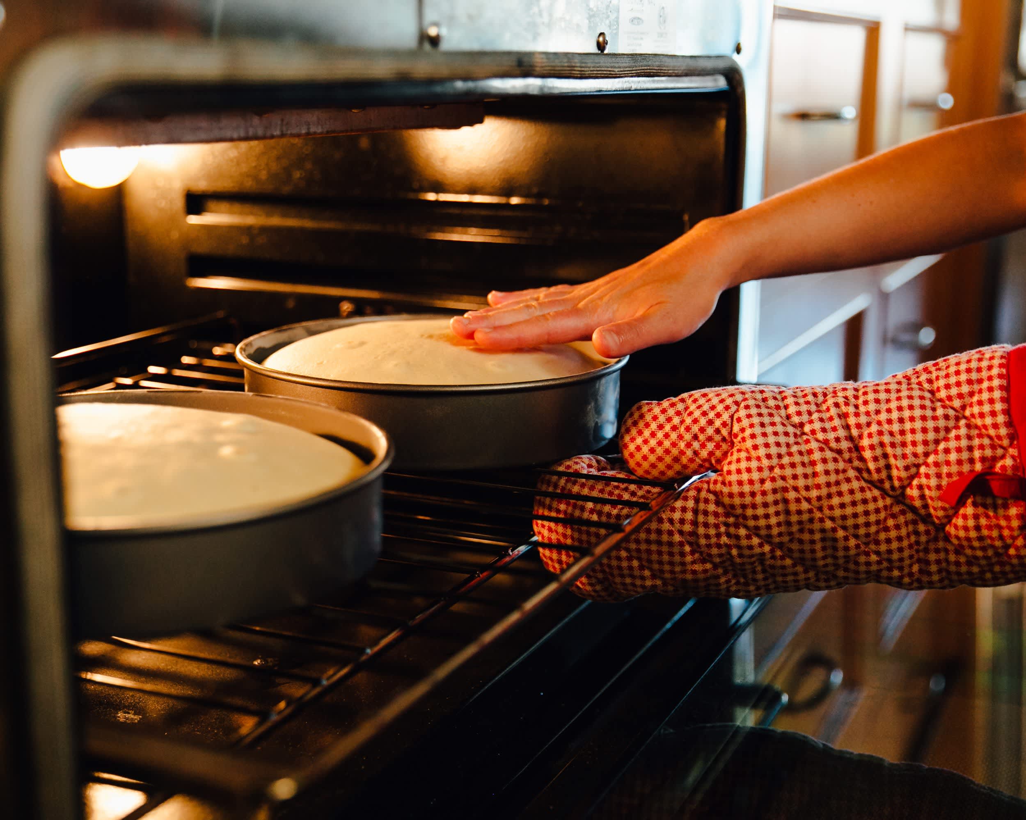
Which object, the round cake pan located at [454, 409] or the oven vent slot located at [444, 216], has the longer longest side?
the oven vent slot
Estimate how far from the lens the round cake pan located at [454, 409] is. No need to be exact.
around 38 inches
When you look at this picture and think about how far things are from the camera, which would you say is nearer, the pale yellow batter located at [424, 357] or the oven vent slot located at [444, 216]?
the pale yellow batter
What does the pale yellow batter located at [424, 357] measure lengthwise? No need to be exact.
around 8 inches
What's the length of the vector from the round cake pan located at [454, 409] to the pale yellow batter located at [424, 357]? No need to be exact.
around 3 inches
